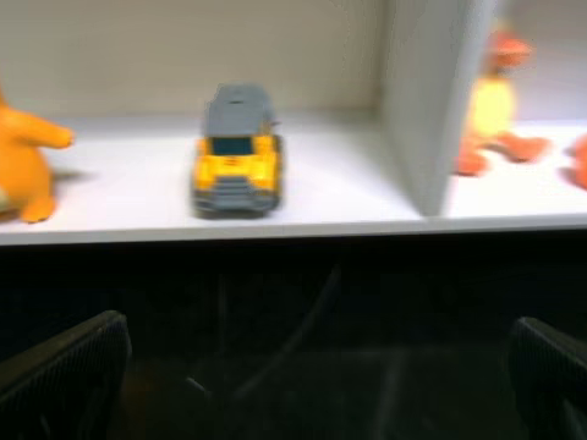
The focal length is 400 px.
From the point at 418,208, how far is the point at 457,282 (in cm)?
10.4

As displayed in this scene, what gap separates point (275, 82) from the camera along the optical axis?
0.418 metres

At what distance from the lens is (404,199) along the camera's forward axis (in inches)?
11.98

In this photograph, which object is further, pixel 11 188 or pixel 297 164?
pixel 297 164

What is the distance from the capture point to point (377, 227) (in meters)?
0.288

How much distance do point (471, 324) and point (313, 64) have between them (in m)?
0.289

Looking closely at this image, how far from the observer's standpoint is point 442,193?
0.907 ft

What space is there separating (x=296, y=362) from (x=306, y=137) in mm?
207

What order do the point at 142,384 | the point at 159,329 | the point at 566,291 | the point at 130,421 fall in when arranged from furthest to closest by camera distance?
1. the point at 566,291
2. the point at 159,329
3. the point at 142,384
4. the point at 130,421

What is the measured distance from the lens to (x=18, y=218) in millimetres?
290

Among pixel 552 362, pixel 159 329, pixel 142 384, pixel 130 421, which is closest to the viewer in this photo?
pixel 552 362

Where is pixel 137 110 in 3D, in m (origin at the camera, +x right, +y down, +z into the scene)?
(-0.169, -0.119, 0.430)

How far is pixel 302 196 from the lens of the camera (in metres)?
0.310

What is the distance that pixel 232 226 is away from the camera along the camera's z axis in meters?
0.283

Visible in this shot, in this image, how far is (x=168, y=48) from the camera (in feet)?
1.290

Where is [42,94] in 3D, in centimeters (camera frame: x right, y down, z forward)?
(-26.5, -13.2, 41.5)

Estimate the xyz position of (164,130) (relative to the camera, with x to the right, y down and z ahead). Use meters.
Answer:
(-0.131, -0.091, 0.401)

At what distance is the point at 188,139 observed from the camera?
384 mm

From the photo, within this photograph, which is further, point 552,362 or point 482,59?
point 482,59

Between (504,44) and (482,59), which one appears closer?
(482,59)

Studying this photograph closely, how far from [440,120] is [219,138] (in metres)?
0.144

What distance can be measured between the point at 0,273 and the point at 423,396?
1.289ft

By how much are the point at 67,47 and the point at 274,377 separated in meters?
0.367
